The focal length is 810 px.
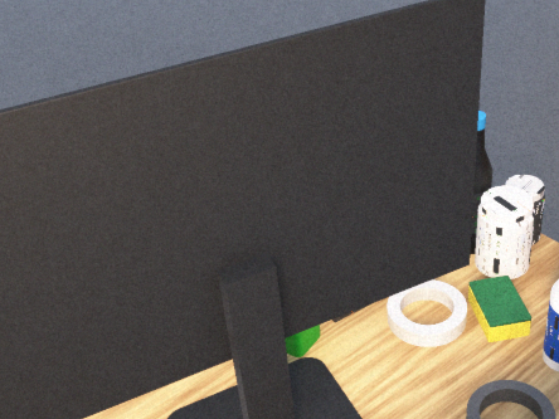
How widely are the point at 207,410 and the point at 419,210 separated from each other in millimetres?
376

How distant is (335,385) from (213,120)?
1.487ft

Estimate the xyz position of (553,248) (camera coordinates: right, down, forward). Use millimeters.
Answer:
(425, 61, 1234)

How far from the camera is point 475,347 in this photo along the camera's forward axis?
42.72 inches

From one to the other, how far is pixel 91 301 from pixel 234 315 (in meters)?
0.144

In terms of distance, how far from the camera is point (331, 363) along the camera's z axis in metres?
1.090

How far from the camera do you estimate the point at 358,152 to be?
0.829 m

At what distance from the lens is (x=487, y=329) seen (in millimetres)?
1082

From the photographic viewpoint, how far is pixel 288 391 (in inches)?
36.89

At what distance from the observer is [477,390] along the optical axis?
3.266 ft

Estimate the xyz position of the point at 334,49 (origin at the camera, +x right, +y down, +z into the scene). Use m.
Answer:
(0.051, -0.149, 0.752)

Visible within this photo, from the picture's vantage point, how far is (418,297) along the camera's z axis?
45.93 inches

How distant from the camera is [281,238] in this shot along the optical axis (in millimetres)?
847
